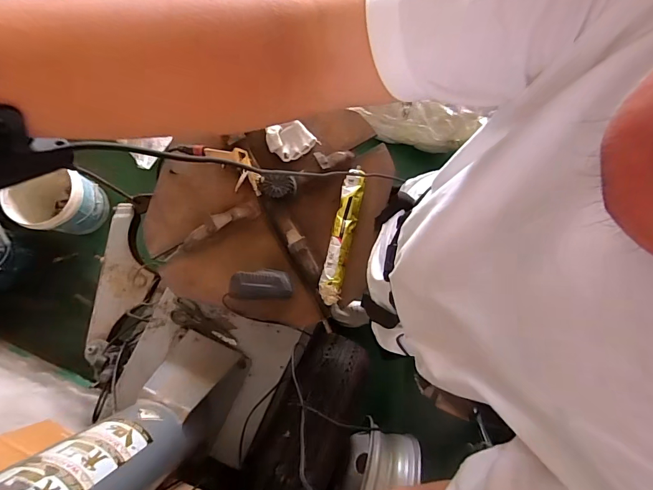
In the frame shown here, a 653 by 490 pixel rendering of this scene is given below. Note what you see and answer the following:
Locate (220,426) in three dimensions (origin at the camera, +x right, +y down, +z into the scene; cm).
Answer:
(-28.1, 48.4, 100.8)

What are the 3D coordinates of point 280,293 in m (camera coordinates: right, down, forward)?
(-0.098, 0.105, 0.813)

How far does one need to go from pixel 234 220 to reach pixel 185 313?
1.127 ft

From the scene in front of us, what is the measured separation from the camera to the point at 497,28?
214mm

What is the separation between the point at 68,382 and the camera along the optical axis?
145.5 centimetres

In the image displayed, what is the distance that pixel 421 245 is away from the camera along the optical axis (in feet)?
1.401

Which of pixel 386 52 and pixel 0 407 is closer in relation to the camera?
pixel 386 52

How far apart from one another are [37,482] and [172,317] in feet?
2.005

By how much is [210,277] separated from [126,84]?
0.730 meters

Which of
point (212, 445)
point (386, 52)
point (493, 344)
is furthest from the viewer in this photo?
point (212, 445)

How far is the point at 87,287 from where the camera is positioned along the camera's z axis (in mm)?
1745

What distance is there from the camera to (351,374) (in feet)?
3.363

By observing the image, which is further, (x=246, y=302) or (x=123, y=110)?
(x=246, y=302)

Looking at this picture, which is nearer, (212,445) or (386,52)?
(386,52)

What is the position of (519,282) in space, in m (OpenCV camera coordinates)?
(0.149, 0.029, 0.292)

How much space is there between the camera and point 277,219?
0.910 meters

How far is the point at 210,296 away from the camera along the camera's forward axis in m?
0.882

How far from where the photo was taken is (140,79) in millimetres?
186

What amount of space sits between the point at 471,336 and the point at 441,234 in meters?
0.103

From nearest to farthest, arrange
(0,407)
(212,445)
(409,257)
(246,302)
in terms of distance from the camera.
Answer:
(409,257), (246,302), (212,445), (0,407)

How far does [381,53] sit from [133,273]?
1236 mm

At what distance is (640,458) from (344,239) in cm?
68.5

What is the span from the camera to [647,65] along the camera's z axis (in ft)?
0.628
